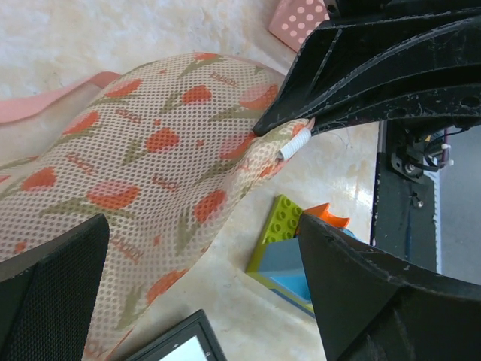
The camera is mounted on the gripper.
Where does the pink strap sit laterally compared with the fingertips?
[A] right: 167 mm
[B] left: 167 mm
[B] left: 167 mm

Robot self-check: advance 90 mm in gripper direction; still short of the pink strap?
[A] Yes
[B] No
[A] Yes

